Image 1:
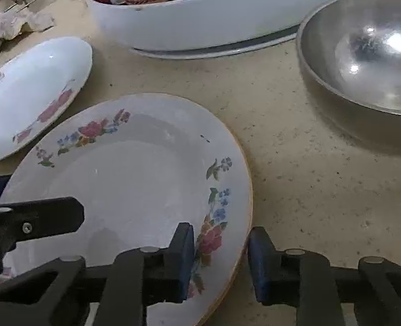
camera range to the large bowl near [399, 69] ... 0.19 m
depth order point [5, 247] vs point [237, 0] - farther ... Point [237, 0]
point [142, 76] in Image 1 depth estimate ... 0.30 m
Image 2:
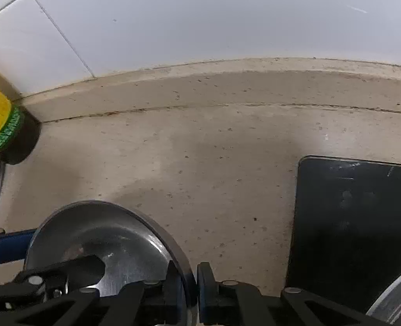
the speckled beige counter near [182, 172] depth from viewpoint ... 0.25 m
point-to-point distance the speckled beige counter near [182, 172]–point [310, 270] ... 0.13 m
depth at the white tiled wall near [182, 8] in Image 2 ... 0.21 m
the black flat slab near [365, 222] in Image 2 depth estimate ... 0.18 m
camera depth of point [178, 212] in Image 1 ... 0.18 m
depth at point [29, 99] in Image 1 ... 0.32 m
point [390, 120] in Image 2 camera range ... 0.22 m
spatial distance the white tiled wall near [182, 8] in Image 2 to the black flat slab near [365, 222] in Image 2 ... 0.21 m
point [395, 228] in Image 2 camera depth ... 0.17 m
